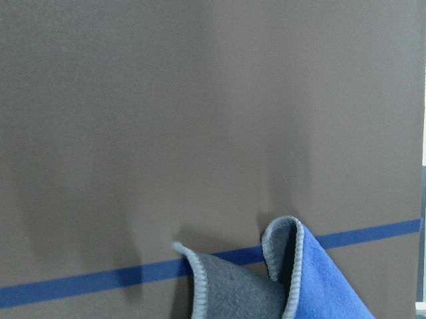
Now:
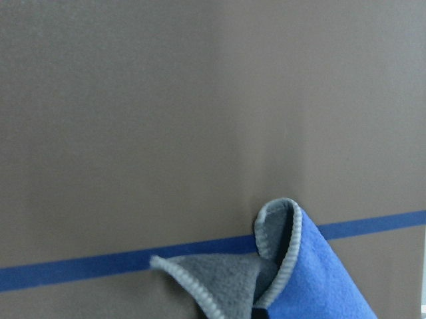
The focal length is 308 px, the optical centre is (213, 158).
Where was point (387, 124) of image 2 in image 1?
[383, 141]
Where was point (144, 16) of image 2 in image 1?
[161, 57]
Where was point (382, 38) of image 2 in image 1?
[378, 62]
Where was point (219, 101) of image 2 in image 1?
[229, 129]
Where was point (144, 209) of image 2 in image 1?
[164, 228]
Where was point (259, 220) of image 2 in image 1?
[266, 237]
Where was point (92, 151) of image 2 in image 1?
[118, 179]
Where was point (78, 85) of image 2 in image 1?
[106, 122]
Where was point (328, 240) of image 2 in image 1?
[329, 250]
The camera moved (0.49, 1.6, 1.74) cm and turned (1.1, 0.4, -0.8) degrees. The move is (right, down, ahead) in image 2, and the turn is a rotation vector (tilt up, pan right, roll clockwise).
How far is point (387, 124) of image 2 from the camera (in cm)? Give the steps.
In image 1: (383, 141)
Lens distortion: small
With the camera's turn undone = (383, 141) rotated by (-1.1, -0.4, 0.8) degrees = (380, 149)
Disparity in y = 149 - 124 = 25 px
Pixels from centre = 149 - 158 = -9 px
Depth = (focal length · move down - pixels from centre · move ahead) / disparity = (308 · 1.6 - (-9) · 1.74) / 25 = (492.8 - (-15.66)) / 25 = 508.46 / 25 = 20.3 cm
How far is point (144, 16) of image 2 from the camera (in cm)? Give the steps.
In image 1: (161, 57)
Lens distortion: small
With the camera's turn undone = (161, 57) rotated by (-1.1, -0.4, 0.8) degrees = (160, 63)
Disparity in y = 63 - 16 = 47 px
Pixels from centre = 63 - 158 = -95 px
Depth = (focal length · move down - pixels from centre · move ahead) / disparity = (308 · 1.6 - (-95) · 1.74) / 47 = (492.8 - (-165.3)) / 47 = 658.1 / 47 = 14.0 cm
